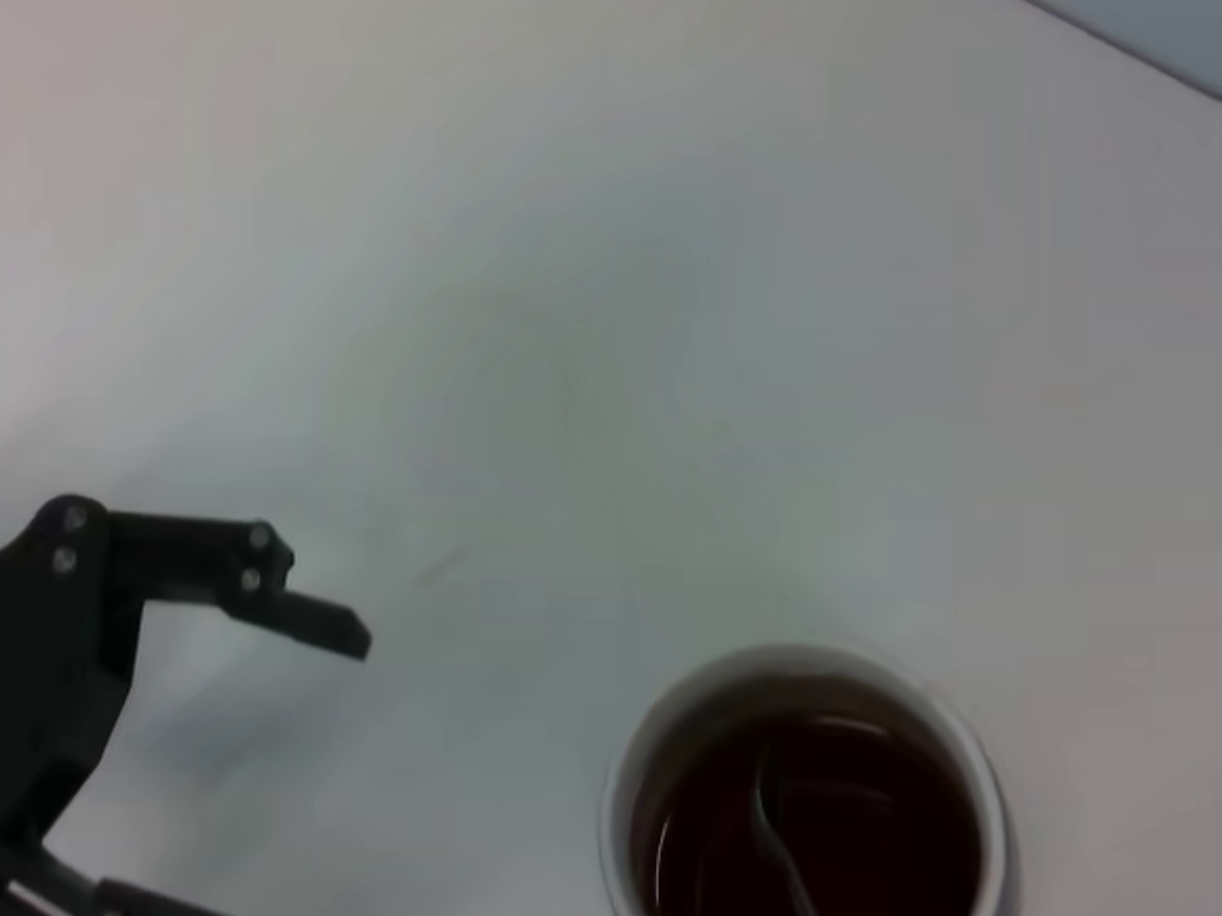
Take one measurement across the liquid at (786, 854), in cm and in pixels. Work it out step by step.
True size ≈ 7.9 cm
Endpoints: (648, 854), (978, 854)
Size in the image = 978 − 648 = 330 px
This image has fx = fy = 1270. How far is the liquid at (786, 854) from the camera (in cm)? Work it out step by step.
Distance from the camera = focal length × true size / size in the image = 1270 × 7.9 / 330 = 30.4 cm
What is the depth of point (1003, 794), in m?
0.329
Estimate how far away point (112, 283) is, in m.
0.474
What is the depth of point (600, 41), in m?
0.469
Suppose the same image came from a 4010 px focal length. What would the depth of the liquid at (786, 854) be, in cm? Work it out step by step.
Distance from the camera = focal length × true size / size in the image = 4010 × 7.9 / 330 = 96.0 cm
